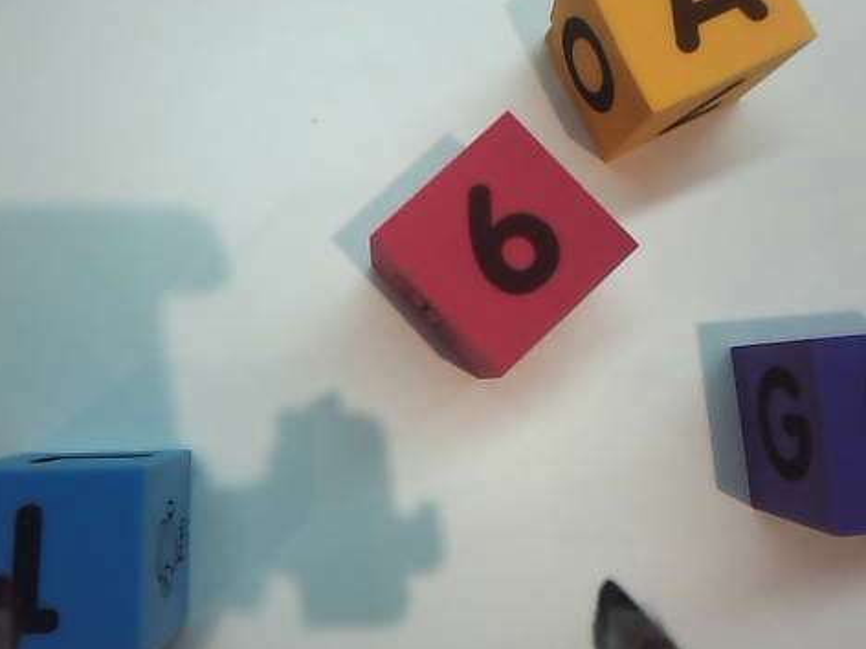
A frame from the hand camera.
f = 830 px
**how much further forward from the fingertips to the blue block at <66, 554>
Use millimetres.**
82 millimetres.

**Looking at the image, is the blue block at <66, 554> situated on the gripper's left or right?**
Left.

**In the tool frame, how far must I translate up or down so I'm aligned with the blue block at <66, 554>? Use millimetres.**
Down by 80 millimetres.

